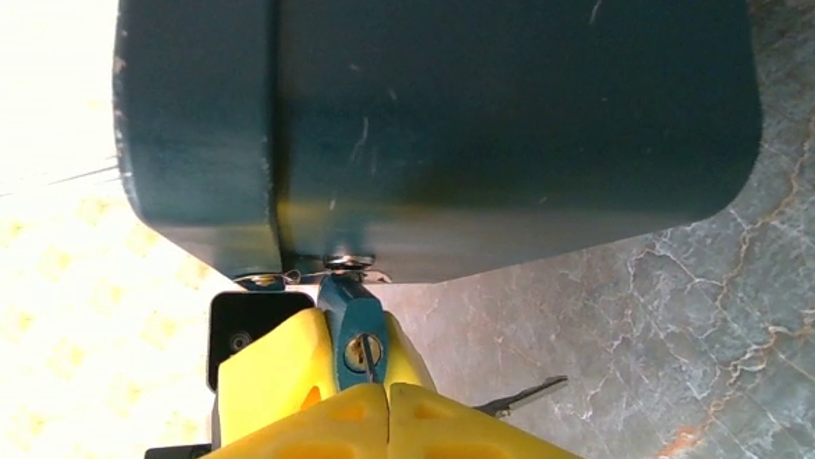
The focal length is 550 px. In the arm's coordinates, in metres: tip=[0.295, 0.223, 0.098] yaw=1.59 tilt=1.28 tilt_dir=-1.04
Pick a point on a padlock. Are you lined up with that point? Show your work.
Padlock: at (360, 327)
Where the gripper would land if lowered straight down: (783, 272)
Error right in the image ≈ -0.021 m
Error up in the image ≈ -0.013 m
Image right, in the arm's axes = (cos(yaw), sin(yaw)) = (cos(1.59), sin(1.59)) = (-0.019, 1.000)
Image up, in the arm's axes = (-sin(yaw), cos(yaw)) = (-1.000, -0.019)
Move = error right * image right + error up * image up = -0.021 * (-0.019, 1.000) + (-0.013) * (-1.000, -0.019) = (0.013, -0.021) m
New position = tip + move = (0.295, 0.223) + (0.013, -0.021) = (0.308, 0.202) m
Distance to move = sqrt(0.013^2 + (-0.021)^2) = 0.025 m
Lined up (within 0.02 m)? 0.025 >= 0.02, so no
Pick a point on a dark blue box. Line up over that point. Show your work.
Dark blue box: at (498, 71)
Where the gripper would land if lowered straight down: (783, 272)
Error right in the image ≈ -0.019 m
Error up in the image ≈ 0.052 m
Image right, in the arm's axes = (cos(yaw), sin(yaw)) = (cos(1.59), sin(1.59)) = (-0.019, 1.000)
Image up, in the arm's axes = (-sin(yaw), cos(yaw)) = (-1.000, -0.019)
Move = error right * image right + error up * image up = -0.019 * (-0.019, 1.000) + 0.052 * (-1.000, -0.019) = (-0.052, -0.020) m
New position = tip + move = (0.295, 0.223) + (-0.052, -0.020) = (0.243, 0.203) m
Distance to move = sqrt((-0.052)^2 + (-0.020)^2) = 0.056 m
Lined up already (within 0.02 m)? 0.056 >= 0.02, so no
